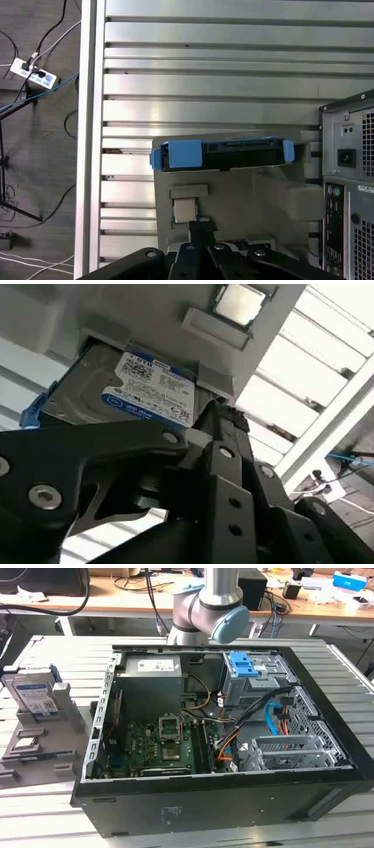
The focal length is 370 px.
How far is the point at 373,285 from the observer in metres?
0.295

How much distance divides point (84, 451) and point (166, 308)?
0.768ft

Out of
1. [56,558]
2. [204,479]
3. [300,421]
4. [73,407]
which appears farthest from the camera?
[300,421]

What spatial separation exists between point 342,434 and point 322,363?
78 millimetres

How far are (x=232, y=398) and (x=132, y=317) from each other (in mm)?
104

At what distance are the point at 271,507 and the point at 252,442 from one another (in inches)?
10.69

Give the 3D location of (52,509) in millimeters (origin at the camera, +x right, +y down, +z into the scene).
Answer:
(-25, 16, 70)

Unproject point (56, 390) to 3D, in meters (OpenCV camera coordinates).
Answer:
(-0.071, -0.018, 0.205)

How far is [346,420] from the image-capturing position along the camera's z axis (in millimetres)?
353

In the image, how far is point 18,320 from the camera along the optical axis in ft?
0.570

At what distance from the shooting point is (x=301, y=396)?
1.133 feet

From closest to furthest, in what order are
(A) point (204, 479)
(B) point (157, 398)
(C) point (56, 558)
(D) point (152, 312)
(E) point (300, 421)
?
(C) point (56, 558), (A) point (204, 479), (B) point (157, 398), (D) point (152, 312), (E) point (300, 421)

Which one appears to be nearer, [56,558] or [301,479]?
[56,558]

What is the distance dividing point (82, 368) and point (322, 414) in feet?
0.745

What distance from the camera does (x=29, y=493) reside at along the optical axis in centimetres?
7.2

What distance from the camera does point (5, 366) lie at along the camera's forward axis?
344 millimetres

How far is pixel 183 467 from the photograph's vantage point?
11.2 cm

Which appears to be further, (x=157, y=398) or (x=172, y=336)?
(x=172, y=336)

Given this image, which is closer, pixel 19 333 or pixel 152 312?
pixel 19 333

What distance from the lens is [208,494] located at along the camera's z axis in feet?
0.309

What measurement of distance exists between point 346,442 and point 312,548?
135.5 cm

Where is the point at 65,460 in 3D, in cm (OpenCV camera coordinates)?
(-2.7, 0.8, 8.4)

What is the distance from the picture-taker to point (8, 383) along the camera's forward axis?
0.353 meters
